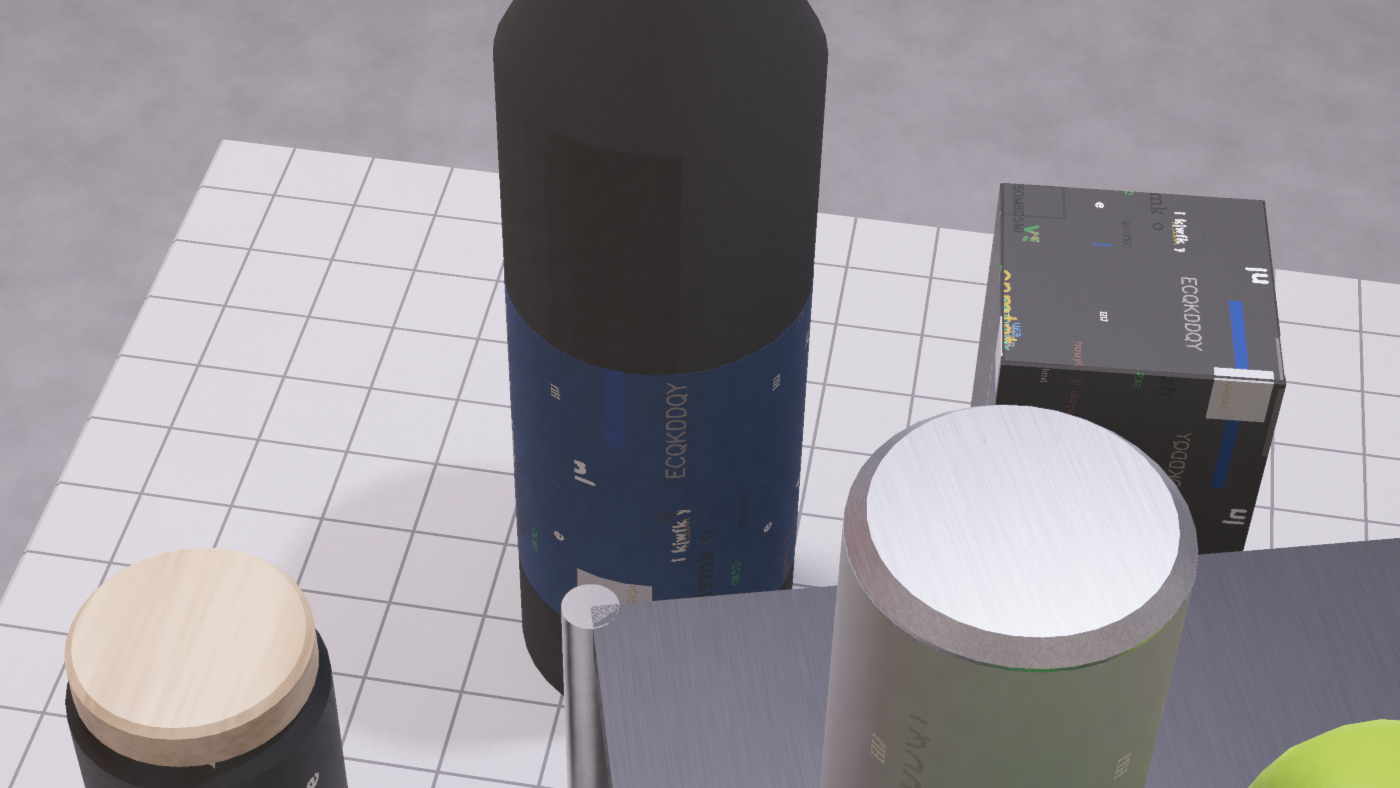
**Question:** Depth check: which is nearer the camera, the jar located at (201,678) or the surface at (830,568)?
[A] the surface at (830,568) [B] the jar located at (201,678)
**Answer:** [B] the jar located at (201,678)

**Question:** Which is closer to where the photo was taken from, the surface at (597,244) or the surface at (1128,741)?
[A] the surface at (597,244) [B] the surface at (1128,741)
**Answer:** [B] the surface at (1128,741)

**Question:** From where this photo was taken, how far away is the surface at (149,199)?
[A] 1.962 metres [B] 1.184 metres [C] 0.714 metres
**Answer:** [A] 1.962 metres

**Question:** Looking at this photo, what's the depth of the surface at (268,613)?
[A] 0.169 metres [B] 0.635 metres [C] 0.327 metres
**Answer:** [B] 0.635 metres

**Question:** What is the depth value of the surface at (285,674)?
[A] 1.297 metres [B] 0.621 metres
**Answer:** [B] 0.621 metres

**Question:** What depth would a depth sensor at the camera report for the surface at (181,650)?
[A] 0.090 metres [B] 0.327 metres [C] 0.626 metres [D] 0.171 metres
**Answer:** [C] 0.626 metres

